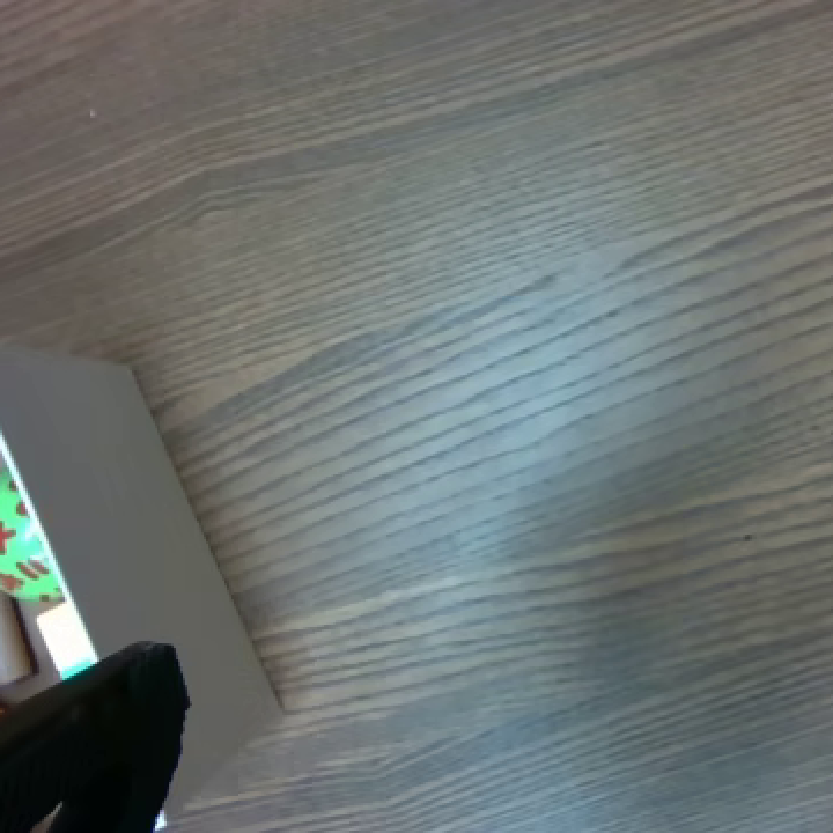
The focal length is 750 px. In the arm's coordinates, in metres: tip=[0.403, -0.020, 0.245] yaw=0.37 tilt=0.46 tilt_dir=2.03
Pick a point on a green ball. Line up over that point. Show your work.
Green ball: at (12, 556)
Spot straight below the gripper: (554, 507)
Offset right in the picture ≈ -0.215 m
Offset up in the picture ≈ -0.017 m
Picture right, in the arm's axes = (cos(yaw), sin(yaw)) = (cos(0.37), sin(0.37)) = (0.932, 0.362)
Picture up, in the arm's axes = (-sin(yaw), cos(yaw)) = (-0.362, 0.932)
Move = offset right * picture right + offset up * picture up = -0.215 * (0.932, 0.362) + (-0.017) * (-0.362, 0.932) = (-0.194, -0.094) m
Target = tip + move = (0.403, -0.020) + (-0.194, -0.094) = (0.209, -0.114) m
Length of the move = sqrt((-0.194)^2 + (-0.094)^2) = 0.216 m
Lined up before moving (within 0.02 m)? 0.216 >= 0.02, so no
